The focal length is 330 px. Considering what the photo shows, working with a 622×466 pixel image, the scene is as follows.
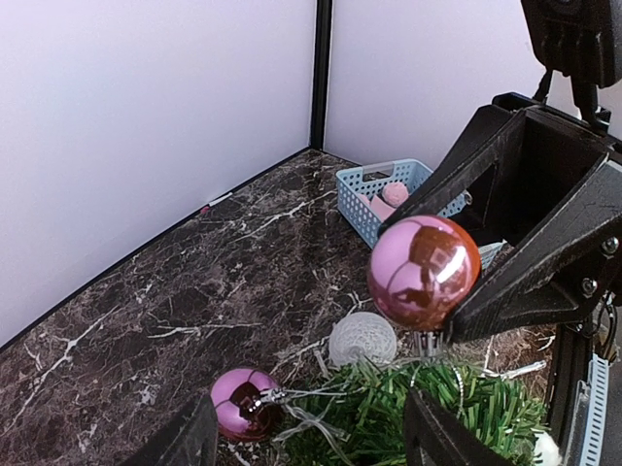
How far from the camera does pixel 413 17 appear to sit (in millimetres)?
623

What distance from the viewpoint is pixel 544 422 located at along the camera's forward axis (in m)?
0.324

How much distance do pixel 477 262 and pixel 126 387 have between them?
445 mm

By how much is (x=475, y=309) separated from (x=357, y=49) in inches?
32.93

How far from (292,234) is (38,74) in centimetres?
50.8

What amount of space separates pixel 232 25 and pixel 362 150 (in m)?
0.498

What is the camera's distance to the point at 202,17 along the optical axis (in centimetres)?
49.8

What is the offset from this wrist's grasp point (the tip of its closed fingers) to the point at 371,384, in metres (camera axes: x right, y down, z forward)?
(0.028, 0.013, 0.044)

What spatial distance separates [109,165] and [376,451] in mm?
553

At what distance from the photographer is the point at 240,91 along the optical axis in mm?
660

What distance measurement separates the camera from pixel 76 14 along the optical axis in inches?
12.65

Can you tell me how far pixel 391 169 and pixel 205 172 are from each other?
1.297 ft

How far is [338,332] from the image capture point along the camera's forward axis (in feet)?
0.755

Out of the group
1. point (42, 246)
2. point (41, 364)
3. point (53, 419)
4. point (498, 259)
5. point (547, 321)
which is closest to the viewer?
point (547, 321)

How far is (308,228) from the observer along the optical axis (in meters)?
0.640

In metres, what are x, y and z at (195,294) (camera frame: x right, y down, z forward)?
(-0.169, 0.095, 0.502)

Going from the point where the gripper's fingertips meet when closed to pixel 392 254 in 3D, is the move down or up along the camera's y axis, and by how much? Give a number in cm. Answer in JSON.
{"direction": "up", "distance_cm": 4.8}

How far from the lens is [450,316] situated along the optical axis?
86mm

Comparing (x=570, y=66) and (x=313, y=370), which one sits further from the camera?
(x=313, y=370)

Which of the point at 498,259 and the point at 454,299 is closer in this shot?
the point at 454,299

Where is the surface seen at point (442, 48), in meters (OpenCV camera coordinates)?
(0.314, -0.419, 0.625)

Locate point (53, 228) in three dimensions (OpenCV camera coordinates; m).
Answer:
(-0.402, -0.009, 0.435)

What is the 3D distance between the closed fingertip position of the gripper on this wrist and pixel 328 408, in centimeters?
5.4

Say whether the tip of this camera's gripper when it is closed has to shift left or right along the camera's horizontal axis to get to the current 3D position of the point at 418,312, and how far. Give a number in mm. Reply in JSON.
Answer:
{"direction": "right", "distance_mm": 31}

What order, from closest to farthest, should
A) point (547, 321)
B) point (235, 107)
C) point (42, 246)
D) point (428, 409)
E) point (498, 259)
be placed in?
1. point (428, 409)
2. point (547, 321)
3. point (42, 246)
4. point (498, 259)
5. point (235, 107)

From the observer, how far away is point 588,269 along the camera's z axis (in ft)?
0.298
